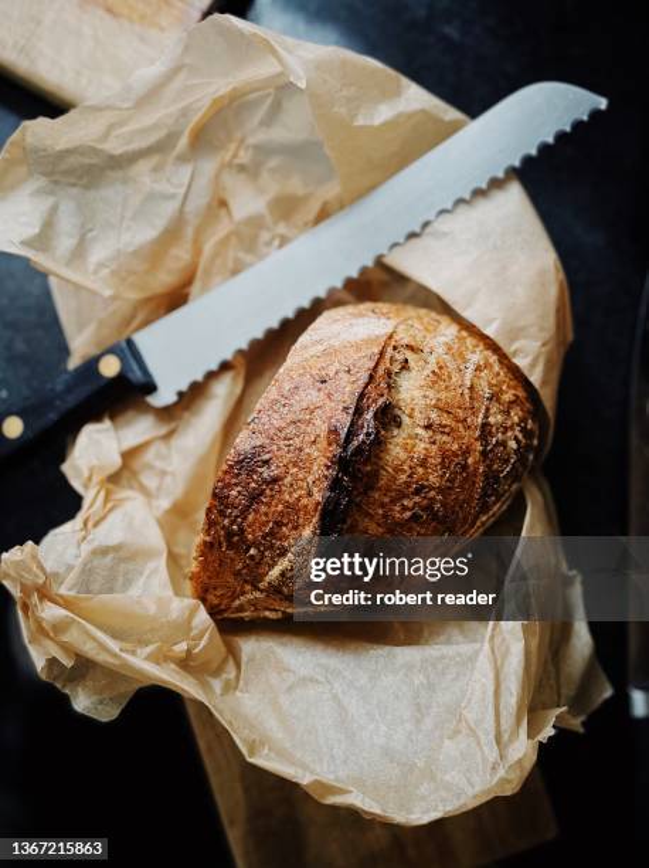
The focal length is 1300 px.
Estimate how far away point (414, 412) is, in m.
0.467
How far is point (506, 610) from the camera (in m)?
0.487
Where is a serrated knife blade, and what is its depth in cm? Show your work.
Pixel: (354, 236)
Opposite edges: (150, 368), (588, 91)
Apparent span = √((588 − 150)² + (368 − 91)²) = 518 px
True span ≈ 20.5 cm
Distance from the camera = focal length × true span / apparent span = 1300 × 20.5 / 518 = 51.4 cm
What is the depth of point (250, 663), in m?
0.490
